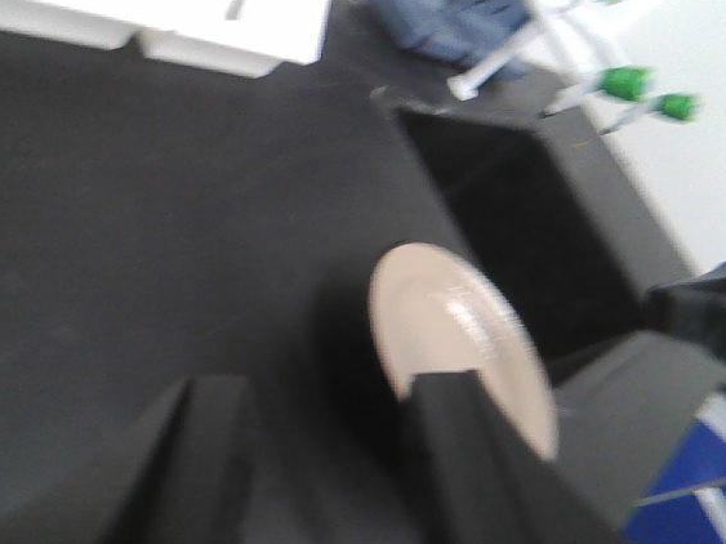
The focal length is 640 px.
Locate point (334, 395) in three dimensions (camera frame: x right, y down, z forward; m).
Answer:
(-0.021, 0.092, 0.479)

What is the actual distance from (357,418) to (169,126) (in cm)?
27.3

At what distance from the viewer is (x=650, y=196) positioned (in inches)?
57.11

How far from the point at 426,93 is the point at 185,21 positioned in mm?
450

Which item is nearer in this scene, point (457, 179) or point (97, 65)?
point (97, 65)

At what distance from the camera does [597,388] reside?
794 mm

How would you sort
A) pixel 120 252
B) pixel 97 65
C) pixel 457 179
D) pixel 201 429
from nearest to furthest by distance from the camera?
pixel 201 429, pixel 120 252, pixel 97 65, pixel 457 179

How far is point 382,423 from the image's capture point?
498mm

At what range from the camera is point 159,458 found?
9.2 cm

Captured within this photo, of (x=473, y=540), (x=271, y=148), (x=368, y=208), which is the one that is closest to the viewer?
(x=473, y=540)

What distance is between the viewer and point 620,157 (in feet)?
4.702

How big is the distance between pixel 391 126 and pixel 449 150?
0.788 feet

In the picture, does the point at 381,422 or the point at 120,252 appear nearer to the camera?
the point at 120,252

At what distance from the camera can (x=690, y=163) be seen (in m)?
1.383

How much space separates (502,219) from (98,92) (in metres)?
0.808

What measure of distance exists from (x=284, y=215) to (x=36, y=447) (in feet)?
0.925

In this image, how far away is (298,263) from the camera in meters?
0.526

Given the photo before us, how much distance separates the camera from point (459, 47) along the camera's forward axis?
0.917 metres

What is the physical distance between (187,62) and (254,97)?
83 millimetres

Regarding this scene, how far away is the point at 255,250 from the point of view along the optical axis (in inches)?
19.69

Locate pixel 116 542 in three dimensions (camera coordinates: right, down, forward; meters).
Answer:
(-0.028, 0.031, 0.074)

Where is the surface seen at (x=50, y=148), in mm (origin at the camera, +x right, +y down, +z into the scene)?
(-207, -82, 414)

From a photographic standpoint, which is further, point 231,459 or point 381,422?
point 381,422
